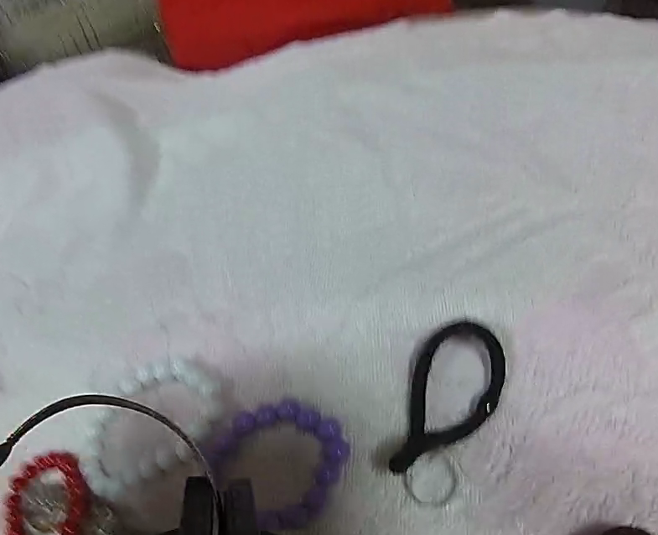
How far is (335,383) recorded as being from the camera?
196 mm

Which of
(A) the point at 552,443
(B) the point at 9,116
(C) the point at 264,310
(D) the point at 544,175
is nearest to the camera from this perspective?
(A) the point at 552,443

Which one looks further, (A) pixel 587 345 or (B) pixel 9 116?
(B) pixel 9 116

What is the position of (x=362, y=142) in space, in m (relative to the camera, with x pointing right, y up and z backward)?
(0.024, 0.081, -0.332)

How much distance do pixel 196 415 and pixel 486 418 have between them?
116 mm

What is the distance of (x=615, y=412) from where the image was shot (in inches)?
6.43

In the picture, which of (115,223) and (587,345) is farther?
(115,223)

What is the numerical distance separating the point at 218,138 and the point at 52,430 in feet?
0.853

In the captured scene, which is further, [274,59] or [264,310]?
[274,59]

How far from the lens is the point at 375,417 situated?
0.184m

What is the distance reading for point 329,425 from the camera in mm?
181

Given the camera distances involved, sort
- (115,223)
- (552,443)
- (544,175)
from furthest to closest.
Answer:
(115,223), (544,175), (552,443)

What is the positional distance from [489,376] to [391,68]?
318mm

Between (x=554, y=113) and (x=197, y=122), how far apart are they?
11.48 inches

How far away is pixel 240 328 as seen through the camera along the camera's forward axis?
22.6cm

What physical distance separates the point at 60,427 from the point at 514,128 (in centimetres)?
31.5

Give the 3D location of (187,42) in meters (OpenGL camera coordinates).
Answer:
(-0.176, 0.318, -0.648)

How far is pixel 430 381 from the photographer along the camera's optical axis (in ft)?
0.619

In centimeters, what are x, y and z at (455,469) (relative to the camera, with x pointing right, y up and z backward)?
(4.6, -6.6, -16.3)

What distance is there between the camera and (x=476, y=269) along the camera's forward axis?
222 mm

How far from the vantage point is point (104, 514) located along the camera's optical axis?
0.178 m

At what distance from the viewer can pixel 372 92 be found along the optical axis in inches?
15.40

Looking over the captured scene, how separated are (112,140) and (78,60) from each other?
0.221m
